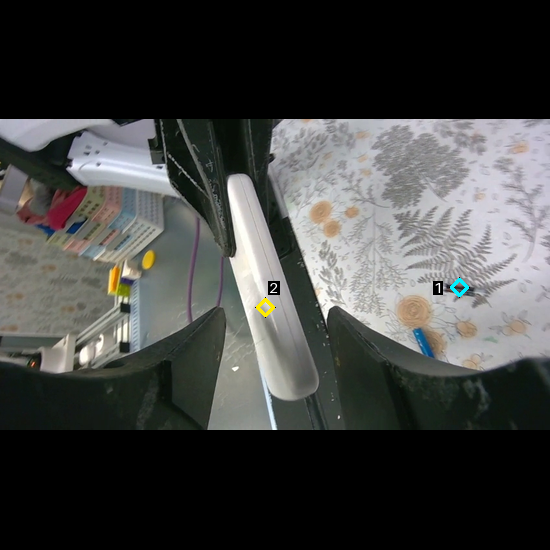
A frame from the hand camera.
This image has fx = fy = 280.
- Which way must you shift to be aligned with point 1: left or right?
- Right.
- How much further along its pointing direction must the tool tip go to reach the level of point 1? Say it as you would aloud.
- Four inches.
